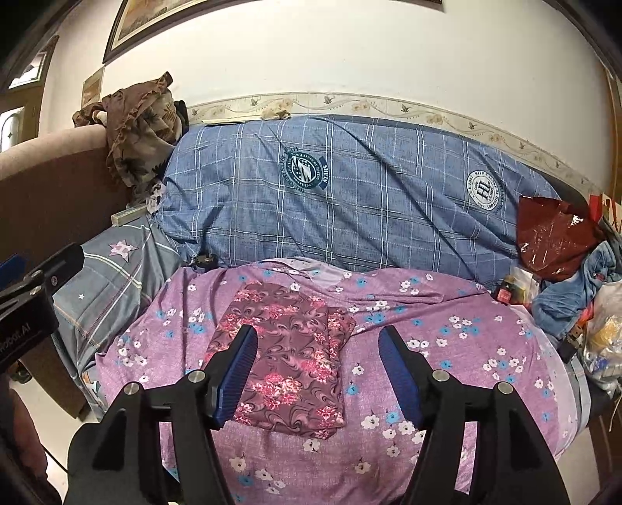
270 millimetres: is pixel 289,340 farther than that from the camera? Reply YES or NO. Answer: YES.
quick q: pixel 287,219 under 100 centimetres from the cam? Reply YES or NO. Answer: YES.
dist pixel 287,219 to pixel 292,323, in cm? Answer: 32.9 centimetres.
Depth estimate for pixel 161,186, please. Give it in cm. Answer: 71.3 centimetres.
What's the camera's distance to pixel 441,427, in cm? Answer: 5.1 centimetres.
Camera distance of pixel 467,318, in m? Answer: 0.477 metres.
